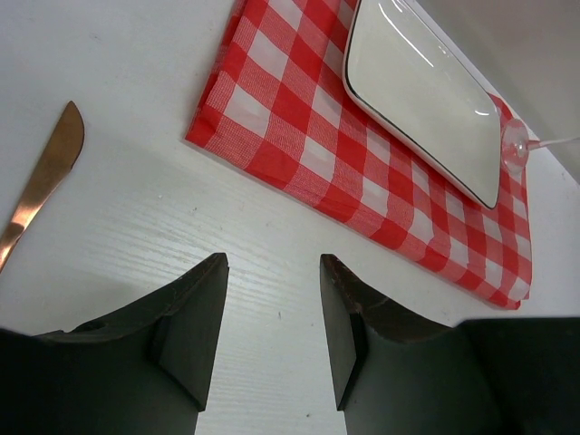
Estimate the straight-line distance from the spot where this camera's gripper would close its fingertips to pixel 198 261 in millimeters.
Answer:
88

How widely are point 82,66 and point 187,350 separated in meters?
0.186

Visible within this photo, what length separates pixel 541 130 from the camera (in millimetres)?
646

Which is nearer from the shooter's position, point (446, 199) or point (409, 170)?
point (409, 170)

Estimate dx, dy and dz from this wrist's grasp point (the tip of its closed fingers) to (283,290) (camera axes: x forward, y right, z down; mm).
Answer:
(103, -1, 32)

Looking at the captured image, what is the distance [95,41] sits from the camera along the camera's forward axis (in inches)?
8.09

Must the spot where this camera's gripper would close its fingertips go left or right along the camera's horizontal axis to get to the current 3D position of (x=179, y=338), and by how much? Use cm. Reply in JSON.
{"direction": "left", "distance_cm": 2.2}

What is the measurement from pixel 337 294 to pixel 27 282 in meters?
0.155

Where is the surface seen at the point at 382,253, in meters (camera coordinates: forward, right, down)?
(0.322, 0.082, 0.028)

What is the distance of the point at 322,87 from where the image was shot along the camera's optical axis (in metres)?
0.296

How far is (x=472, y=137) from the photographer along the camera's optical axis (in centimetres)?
42.4

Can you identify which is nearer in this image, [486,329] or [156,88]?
[486,329]

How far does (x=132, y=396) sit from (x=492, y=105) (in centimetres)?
50.6

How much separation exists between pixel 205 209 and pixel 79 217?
2.79 inches

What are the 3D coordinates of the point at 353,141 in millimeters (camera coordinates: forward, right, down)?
(305, 53, -69)

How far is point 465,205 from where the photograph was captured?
0.400m

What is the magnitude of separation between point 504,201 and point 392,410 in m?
0.466

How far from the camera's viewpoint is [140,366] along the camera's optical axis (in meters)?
0.065

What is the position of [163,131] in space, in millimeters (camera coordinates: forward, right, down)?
(221, -80, -57)

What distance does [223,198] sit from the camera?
237mm

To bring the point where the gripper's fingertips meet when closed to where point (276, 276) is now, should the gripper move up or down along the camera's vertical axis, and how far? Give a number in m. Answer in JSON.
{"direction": "down", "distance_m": 0.022}

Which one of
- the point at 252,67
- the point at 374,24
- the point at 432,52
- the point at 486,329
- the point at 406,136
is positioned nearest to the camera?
the point at 486,329

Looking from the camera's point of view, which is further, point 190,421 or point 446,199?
point 446,199

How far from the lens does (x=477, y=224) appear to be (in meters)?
0.399

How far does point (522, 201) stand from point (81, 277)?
20.52 inches

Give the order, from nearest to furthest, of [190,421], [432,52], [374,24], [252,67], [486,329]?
[486,329]
[190,421]
[252,67]
[374,24]
[432,52]

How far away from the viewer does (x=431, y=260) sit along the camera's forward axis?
342 millimetres
